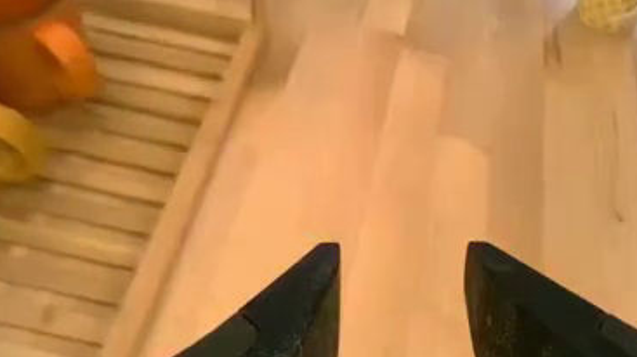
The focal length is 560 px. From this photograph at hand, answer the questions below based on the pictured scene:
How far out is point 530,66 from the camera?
0.550 meters

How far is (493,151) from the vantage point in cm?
48.6

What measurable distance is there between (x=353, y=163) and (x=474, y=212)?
107 mm

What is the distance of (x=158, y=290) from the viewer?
387 mm

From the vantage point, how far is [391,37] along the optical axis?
0.558 meters

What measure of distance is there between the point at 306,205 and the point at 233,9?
20.9 centimetres

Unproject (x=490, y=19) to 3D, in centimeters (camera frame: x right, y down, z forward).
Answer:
(18.3, -16.9, 58.5)

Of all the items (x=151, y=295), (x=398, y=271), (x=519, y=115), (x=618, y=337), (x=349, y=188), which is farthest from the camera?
(x=519, y=115)

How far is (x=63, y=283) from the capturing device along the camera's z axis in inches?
15.45

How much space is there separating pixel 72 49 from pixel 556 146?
1.334 feet

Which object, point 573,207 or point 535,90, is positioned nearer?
point 573,207

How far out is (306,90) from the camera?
0.511 meters

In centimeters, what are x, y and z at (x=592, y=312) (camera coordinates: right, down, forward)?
(3.7, 1.8, 7.4)

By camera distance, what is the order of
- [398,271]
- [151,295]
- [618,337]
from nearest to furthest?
1. [618,337]
2. [151,295]
3. [398,271]

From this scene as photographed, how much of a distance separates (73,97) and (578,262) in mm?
421

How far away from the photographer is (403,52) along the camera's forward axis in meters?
0.548

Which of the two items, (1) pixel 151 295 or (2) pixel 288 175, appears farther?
(2) pixel 288 175

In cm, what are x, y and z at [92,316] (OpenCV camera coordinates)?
(-14.9, 9.2, 38.3)

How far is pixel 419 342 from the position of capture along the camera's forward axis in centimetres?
38.8

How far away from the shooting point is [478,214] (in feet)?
1.474

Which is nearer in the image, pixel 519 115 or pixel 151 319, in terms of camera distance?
pixel 151 319

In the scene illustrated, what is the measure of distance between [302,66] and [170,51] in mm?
122

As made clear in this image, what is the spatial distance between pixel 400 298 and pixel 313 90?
0.681 ft
